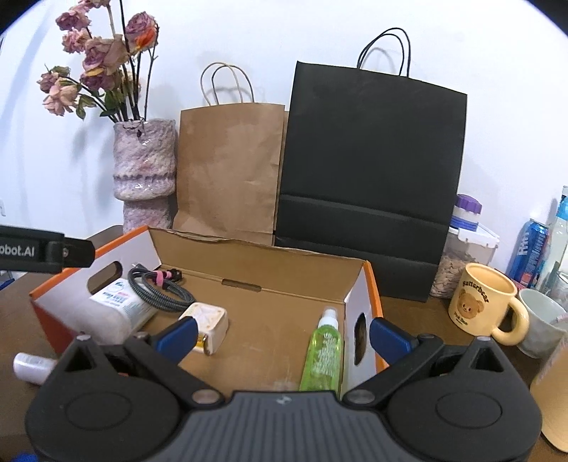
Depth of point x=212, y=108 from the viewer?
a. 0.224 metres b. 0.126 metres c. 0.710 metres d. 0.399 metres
d
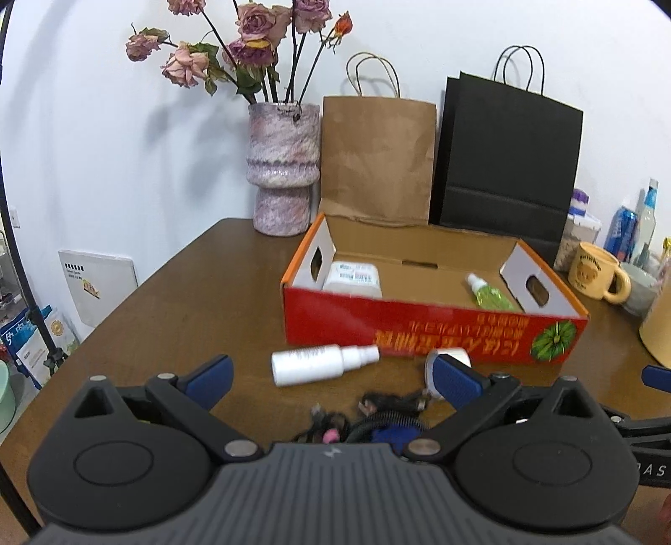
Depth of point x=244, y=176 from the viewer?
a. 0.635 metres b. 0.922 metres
a
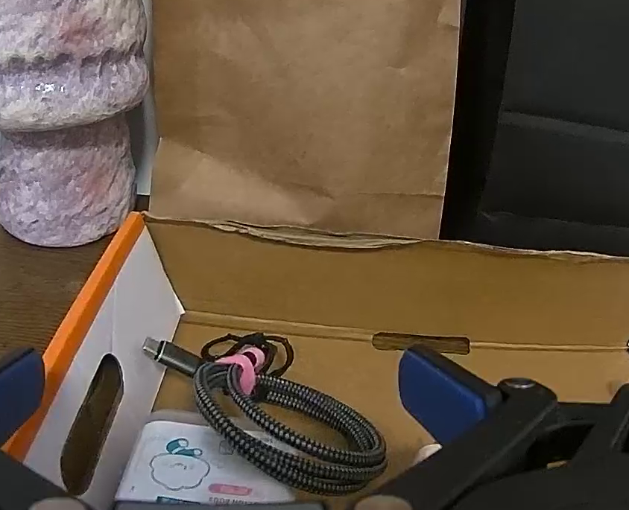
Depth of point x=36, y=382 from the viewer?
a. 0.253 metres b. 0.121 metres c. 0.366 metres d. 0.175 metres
b
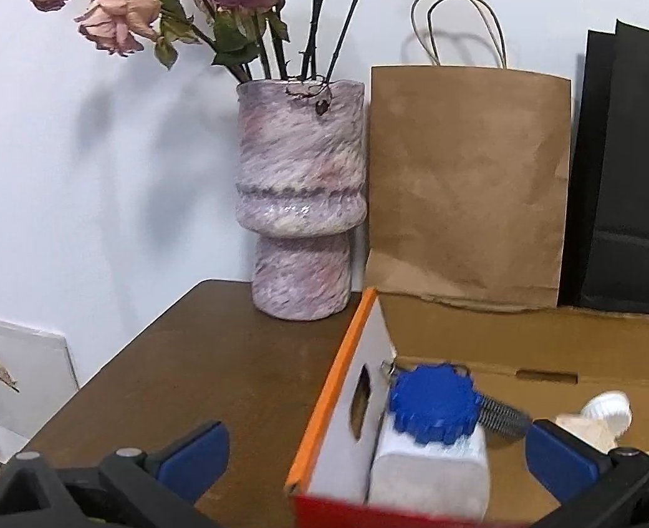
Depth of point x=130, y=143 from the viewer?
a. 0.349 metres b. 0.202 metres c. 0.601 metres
c
